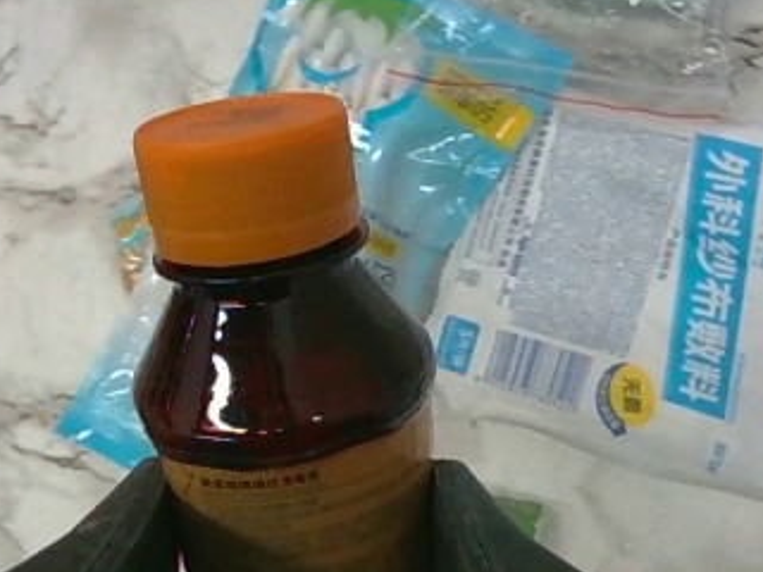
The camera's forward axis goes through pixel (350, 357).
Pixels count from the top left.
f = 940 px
Question: Locate the brown bottle in 3D relative to the camera. Output x, y, z in centimetres, where the axes are x right, y down, z forward.
Answer: (-0.7, 1.8, 12.2)

Question: In centimetres, what is the displacement from the camera's optical center to the blue packets? Use the axes x right, y down, z forward.
Answer: (7.7, -2.1, 25.5)

